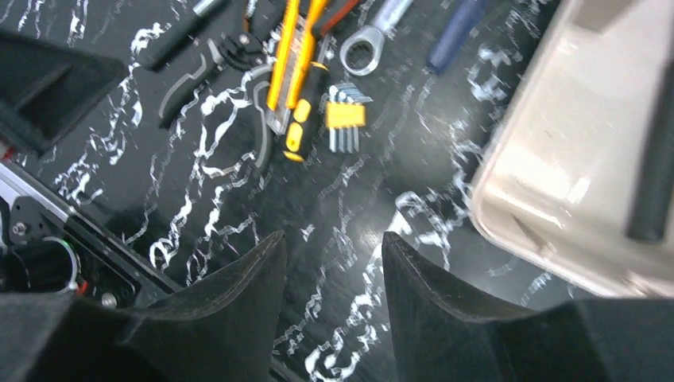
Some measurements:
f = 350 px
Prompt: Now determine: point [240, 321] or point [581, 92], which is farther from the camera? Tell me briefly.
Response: Point [581, 92], I'd say.

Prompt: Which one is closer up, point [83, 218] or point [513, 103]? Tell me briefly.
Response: Should be point [513, 103].

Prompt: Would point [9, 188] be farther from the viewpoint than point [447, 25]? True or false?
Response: true

